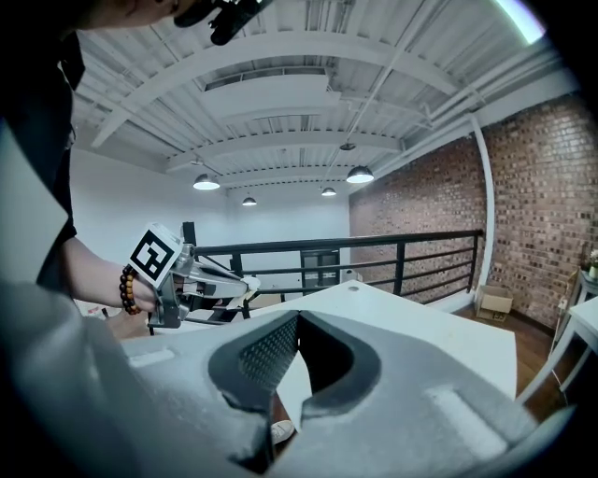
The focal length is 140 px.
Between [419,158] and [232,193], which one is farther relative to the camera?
[232,193]

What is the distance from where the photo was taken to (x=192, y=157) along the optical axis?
235.4cm

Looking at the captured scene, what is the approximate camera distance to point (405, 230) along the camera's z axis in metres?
2.843

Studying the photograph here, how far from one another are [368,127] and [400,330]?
3.325m

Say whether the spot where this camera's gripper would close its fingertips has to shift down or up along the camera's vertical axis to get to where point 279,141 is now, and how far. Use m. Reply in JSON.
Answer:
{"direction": "up", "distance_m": 2.012}

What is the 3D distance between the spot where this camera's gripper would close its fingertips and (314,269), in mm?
999

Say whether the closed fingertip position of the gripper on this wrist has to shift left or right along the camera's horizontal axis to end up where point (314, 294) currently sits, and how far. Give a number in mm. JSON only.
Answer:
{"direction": "right", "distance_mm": 77}

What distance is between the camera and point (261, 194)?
19.202ft

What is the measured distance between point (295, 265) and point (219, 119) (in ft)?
17.769

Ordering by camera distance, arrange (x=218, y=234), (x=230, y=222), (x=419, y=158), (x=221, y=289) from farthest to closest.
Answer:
(x=230, y=222) > (x=218, y=234) > (x=419, y=158) > (x=221, y=289)

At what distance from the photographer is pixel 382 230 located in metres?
3.827

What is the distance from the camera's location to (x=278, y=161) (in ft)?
12.516

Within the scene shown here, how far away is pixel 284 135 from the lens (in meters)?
2.397

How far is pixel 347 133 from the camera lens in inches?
94.05

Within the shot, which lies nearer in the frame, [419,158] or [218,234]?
[419,158]

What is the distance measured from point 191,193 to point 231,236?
2.744 meters

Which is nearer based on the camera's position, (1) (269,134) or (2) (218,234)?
(1) (269,134)

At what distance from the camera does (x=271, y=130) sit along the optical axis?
7.611 feet

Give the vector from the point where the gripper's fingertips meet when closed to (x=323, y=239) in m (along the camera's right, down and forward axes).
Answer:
(0.183, -0.071, 0.950)

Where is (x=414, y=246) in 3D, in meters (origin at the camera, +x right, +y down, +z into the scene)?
(2.470, 0.090, 2.590)

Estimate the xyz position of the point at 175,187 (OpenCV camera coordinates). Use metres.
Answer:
(-3.340, -1.463, 2.921)

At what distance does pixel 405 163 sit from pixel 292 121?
2555 millimetres

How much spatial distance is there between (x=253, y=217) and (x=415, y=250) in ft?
19.013

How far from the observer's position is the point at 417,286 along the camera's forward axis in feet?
8.152

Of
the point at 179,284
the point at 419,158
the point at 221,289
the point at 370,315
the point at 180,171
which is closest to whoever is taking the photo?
the point at 179,284

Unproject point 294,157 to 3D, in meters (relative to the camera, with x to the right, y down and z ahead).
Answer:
(-0.153, -2.344, 3.583)

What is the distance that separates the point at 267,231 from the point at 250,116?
15.800 feet
